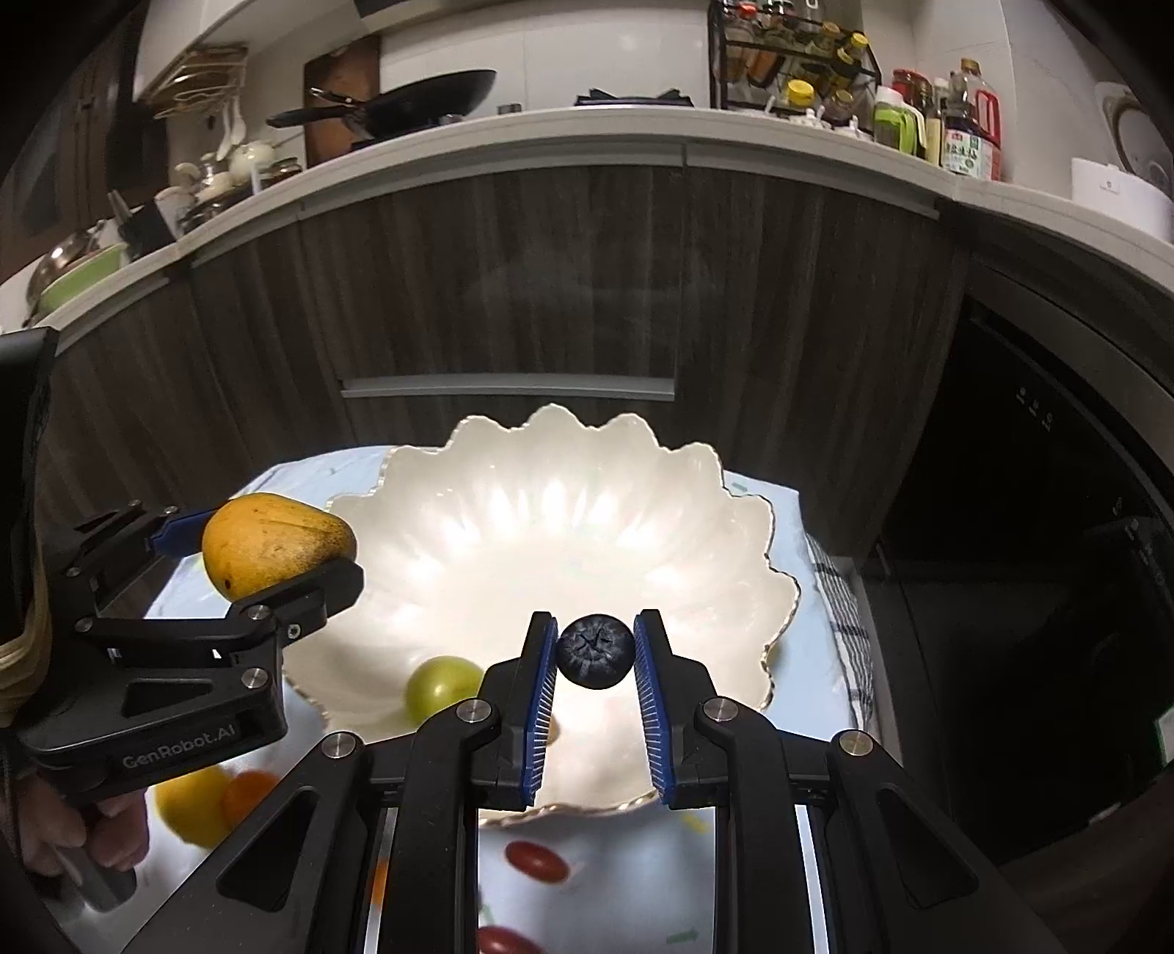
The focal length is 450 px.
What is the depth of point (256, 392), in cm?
72.6
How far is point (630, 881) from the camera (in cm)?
15.8
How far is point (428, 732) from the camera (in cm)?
6.8
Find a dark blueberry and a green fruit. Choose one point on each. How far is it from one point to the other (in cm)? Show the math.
Dark blueberry: at (595, 650), depth ~ 11.2 cm
Green fruit: at (441, 687), depth ~ 19.0 cm
Difference in the image plane ~ 8.6 cm
Depth difference = 19.0 - 11.2 = 7.8 cm
Straight-line distance = sqrt(difference in the image plane**2 + depth difference**2) = sqrt(8.6**2 + 7.8**2) = 11.6 cm
